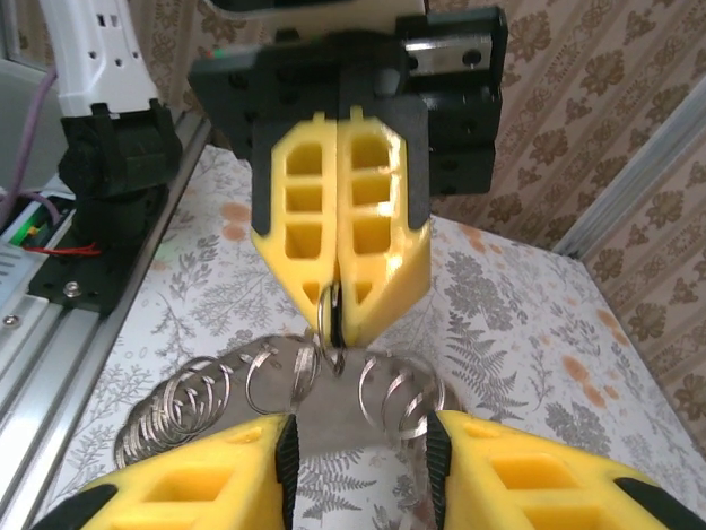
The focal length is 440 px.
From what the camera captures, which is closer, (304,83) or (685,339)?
(304,83)

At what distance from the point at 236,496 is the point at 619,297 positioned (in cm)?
87.7

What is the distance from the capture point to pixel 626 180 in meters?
0.793

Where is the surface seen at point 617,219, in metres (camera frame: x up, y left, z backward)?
(0.086, -0.504, -0.828)

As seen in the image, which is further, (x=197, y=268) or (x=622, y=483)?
(x=197, y=268)

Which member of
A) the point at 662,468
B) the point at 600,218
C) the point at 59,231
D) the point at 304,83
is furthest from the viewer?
the point at 600,218

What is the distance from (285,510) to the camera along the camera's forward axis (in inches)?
3.26

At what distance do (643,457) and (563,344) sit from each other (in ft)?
0.537

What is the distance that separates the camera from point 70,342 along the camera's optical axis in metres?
0.366

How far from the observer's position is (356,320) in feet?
0.386

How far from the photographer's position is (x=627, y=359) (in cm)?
65.4

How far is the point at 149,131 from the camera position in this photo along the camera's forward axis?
1.236 ft

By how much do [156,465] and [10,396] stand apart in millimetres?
341

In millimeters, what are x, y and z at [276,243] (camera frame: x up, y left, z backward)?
(6, 21, -124)

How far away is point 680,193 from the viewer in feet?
2.368

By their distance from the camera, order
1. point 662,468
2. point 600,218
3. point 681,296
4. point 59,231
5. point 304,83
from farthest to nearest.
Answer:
point 600,218 → point 681,296 → point 662,468 → point 59,231 → point 304,83

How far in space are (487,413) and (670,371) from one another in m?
0.388

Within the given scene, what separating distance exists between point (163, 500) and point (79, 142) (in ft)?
1.240

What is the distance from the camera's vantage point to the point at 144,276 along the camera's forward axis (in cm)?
44.3

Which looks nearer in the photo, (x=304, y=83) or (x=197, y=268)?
(x=304, y=83)

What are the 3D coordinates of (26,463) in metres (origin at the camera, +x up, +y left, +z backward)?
(-0.134, 0.220, -0.296)

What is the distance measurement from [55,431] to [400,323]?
0.348 meters

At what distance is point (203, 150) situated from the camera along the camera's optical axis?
0.637 meters
